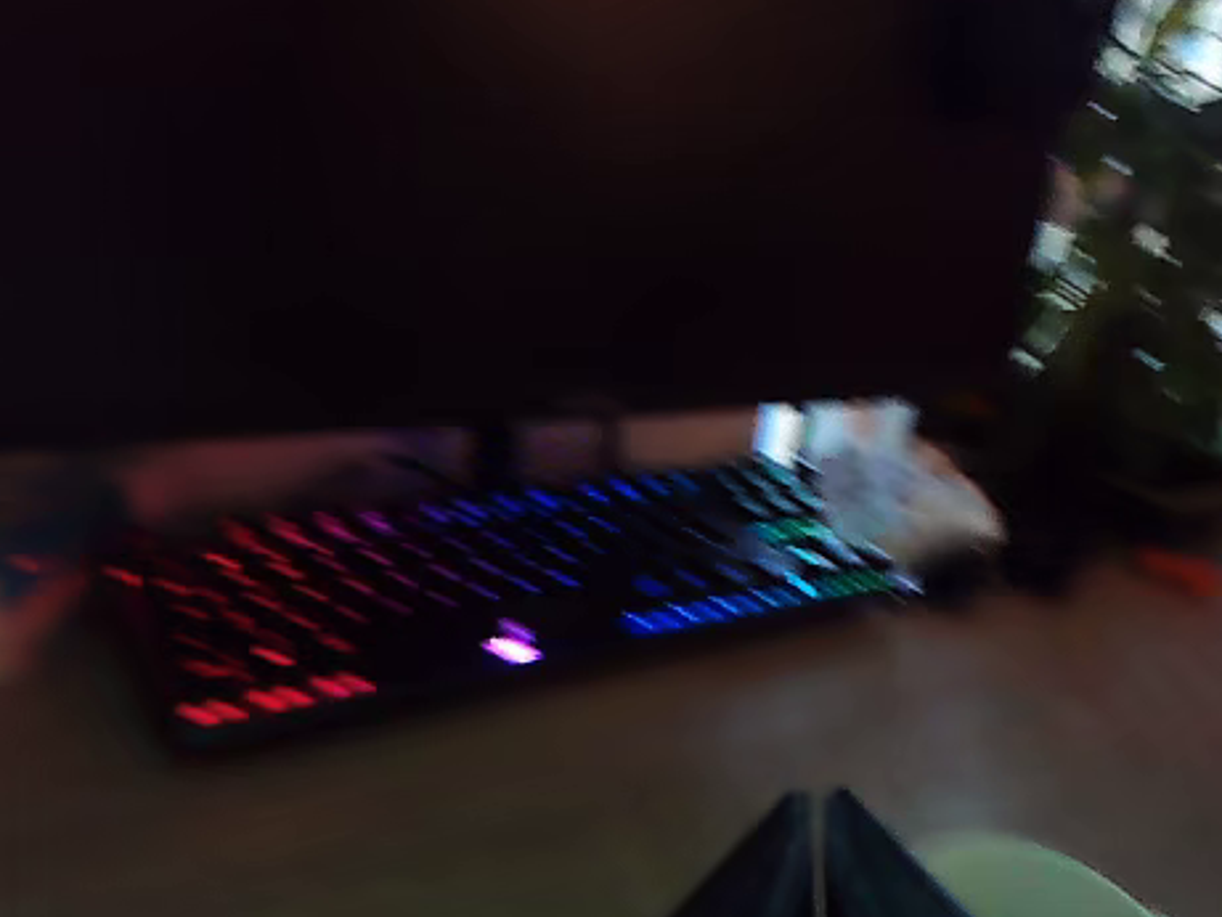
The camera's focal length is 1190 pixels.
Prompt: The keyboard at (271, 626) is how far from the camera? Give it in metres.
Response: 0.479 m, roughly.

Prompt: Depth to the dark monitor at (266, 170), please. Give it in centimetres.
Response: The camera is 42.9 cm from the dark monitor at (266, 170).

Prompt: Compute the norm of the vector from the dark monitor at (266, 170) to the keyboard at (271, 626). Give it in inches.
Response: Best guess: 6.8 in.

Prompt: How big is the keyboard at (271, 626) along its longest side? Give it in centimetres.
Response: About 34.3 cm.

